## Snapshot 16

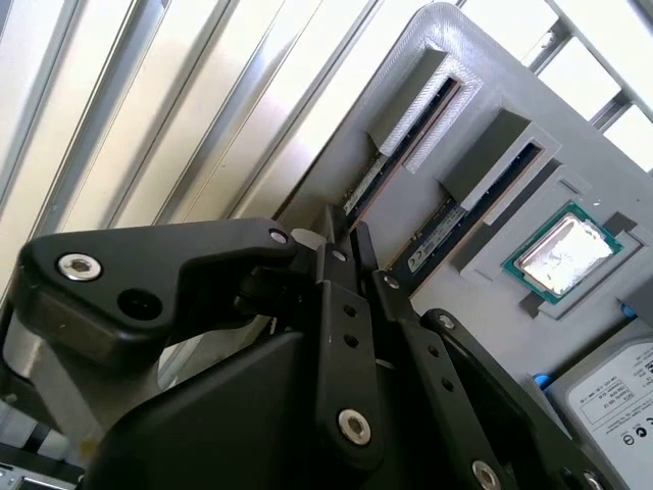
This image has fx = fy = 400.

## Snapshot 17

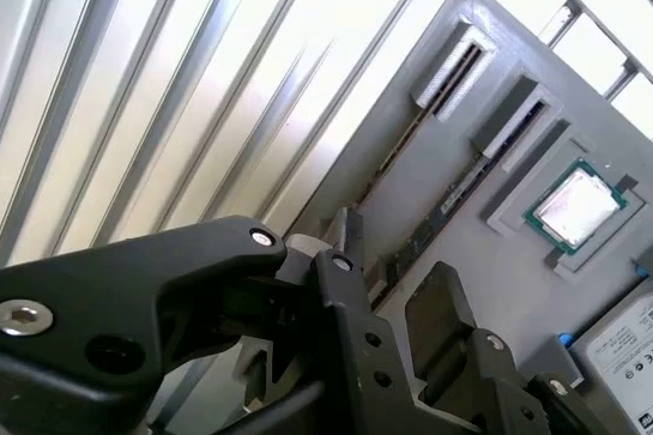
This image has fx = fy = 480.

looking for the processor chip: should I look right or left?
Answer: Right
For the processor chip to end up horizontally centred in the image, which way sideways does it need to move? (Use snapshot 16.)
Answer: Left
